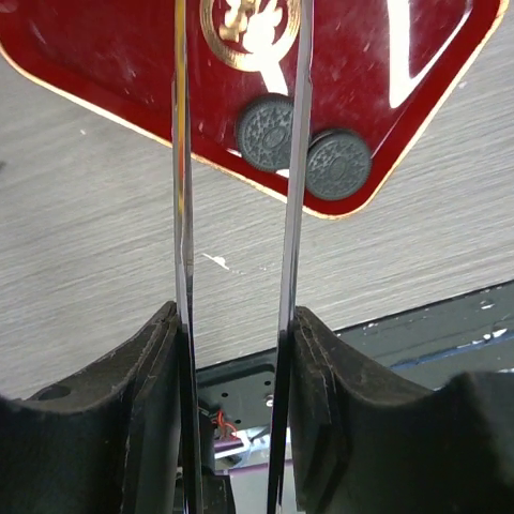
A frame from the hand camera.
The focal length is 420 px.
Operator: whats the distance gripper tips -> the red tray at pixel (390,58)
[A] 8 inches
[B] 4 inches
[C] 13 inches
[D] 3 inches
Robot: [A] 8 inches
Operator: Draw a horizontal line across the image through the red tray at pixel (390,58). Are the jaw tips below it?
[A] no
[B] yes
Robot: [B] yes
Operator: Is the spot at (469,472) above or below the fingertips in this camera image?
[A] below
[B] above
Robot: [A] below
